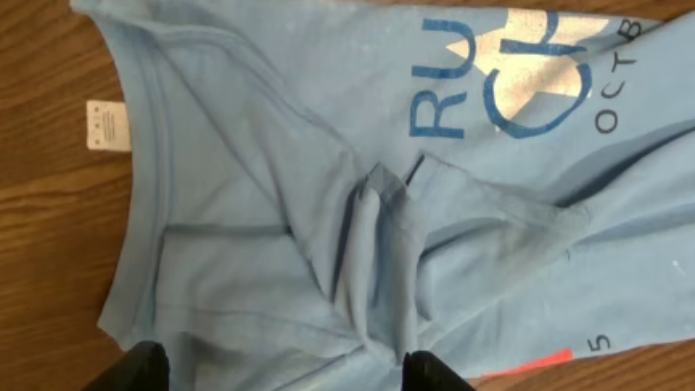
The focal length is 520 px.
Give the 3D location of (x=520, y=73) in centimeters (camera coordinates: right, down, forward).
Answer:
(9.6, -6.9, 30.3)

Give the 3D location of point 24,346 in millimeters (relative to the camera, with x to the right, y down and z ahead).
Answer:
(-187, 88, 285)

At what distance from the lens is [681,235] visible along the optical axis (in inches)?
13.38

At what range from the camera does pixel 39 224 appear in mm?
274

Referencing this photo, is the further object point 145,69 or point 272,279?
point 272,279

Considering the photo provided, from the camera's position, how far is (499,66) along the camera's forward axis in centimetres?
30.1

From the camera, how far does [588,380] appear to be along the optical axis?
351mm

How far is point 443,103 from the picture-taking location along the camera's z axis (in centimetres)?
30.0

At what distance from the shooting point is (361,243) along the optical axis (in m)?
0.306

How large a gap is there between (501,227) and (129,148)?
218 mm

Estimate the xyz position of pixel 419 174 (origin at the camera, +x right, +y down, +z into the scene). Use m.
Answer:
(0.040, -0.012, 0.306)

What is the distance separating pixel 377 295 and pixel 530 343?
3.99 inches

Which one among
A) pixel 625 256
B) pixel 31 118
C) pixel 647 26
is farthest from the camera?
pixel 625 256

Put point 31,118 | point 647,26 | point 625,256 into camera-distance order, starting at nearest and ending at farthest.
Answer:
1. point 31,118
2. point 647,26
3. point 625,256

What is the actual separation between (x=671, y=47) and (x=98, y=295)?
1.170 feet

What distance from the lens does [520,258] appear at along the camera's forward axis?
0.325 meters

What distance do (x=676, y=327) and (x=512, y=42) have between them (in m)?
0.209

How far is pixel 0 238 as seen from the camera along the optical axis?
0.272m

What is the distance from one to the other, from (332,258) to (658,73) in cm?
21.5

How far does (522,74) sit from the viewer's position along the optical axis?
11.96 inches

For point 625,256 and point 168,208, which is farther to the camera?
point 625,256

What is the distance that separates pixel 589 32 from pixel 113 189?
28.0 centimetres

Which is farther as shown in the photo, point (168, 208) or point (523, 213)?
point (523, 213)
